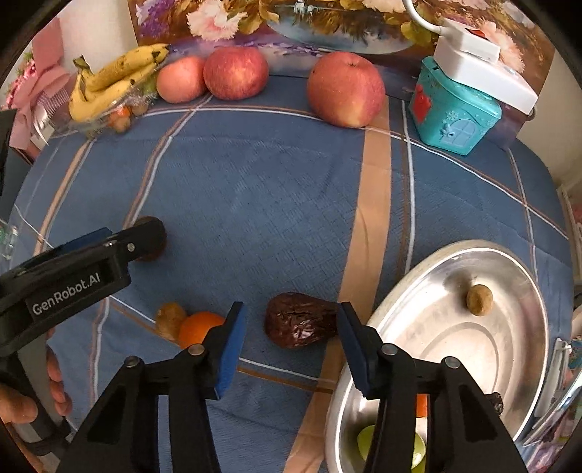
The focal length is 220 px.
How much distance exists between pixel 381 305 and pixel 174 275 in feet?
0.477

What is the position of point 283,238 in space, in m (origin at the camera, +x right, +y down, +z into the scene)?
(-0.005, -0.008, 0.156)

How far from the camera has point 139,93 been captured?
0.609ft

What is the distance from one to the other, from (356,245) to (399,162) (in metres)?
0.093

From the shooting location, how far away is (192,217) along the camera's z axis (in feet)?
0.543

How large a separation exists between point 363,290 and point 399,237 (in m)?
0.048

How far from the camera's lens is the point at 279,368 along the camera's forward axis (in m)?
0.133

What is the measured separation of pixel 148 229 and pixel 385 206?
0.173 metres

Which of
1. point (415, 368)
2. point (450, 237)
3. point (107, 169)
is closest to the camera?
point (415, 368)

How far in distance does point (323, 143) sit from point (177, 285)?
0.551 ft

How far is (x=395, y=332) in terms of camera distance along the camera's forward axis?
132 mm

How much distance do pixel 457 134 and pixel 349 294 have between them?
0.194 metres

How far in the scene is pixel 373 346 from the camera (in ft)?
0.244

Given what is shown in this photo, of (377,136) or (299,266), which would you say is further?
(377,136)

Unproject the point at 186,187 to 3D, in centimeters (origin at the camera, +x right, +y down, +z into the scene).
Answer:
(-9.0, -5.4, 17.4)

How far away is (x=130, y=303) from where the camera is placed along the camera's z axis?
0.149 metres

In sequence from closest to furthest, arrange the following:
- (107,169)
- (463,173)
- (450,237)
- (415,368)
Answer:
(415,368) < (450,237) < (463,173) < (107,169)

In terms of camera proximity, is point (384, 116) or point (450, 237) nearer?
point (450, 237)

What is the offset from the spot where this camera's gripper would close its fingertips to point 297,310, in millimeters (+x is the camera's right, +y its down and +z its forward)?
(3, -3, -10)

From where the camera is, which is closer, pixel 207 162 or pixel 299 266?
pixel 299 266

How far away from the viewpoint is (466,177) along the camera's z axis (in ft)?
0.555

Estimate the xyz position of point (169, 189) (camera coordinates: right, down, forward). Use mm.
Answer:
(-109, -55, 175)

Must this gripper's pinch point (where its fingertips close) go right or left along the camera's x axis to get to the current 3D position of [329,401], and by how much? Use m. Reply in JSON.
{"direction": "right", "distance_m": 0.025}

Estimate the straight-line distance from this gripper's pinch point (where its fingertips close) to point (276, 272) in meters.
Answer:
0.031

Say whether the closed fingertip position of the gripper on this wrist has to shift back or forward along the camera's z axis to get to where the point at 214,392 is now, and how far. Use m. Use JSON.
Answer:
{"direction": "back", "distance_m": 0.070}

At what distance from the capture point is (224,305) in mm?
146

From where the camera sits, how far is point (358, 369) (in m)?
0.071
